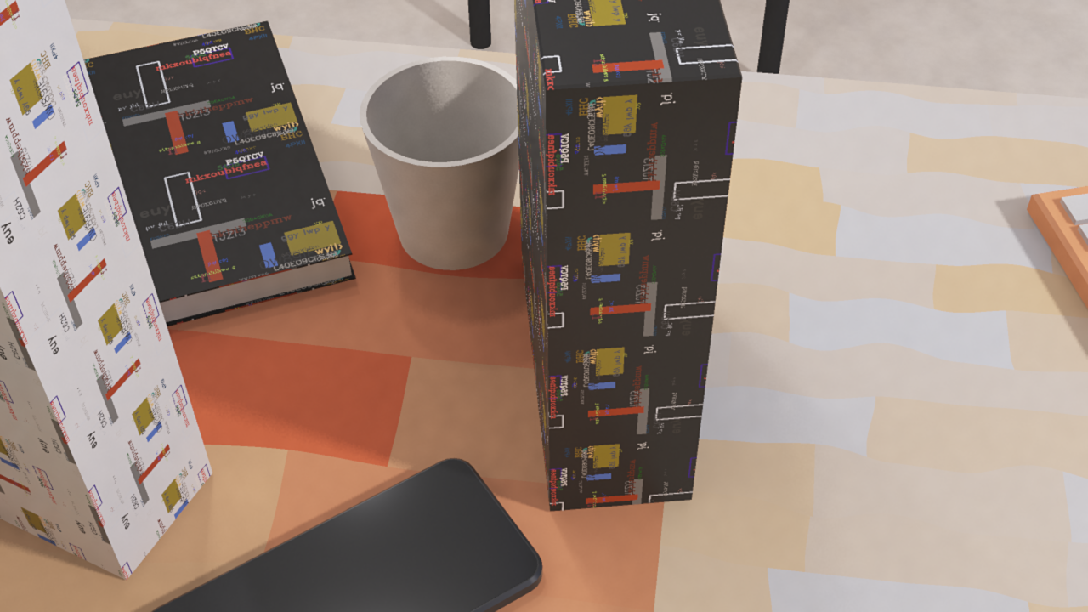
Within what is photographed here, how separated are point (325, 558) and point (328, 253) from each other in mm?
158

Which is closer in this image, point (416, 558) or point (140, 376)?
point (140, 376)

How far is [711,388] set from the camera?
62.4 centimetres

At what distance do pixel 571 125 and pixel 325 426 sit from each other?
9.25 inches

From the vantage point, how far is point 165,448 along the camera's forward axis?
553 mm

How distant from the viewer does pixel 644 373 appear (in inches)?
20.44

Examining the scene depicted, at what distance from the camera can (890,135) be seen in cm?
73.3

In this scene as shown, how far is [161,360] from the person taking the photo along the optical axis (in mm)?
530

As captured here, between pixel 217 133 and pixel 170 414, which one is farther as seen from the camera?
pixel 217 133

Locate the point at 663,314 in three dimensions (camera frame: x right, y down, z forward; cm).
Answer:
(4.2, 0.3, 49.6)

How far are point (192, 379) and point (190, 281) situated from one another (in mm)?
46

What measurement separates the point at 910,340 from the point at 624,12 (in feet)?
0.88

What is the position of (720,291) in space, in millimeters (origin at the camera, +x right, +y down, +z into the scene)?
(82, -7, 662)

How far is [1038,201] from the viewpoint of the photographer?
0.68 m

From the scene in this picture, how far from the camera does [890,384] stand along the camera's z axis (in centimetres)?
62.4

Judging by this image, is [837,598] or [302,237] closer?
[837,598]

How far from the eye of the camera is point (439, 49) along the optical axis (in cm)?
78.4
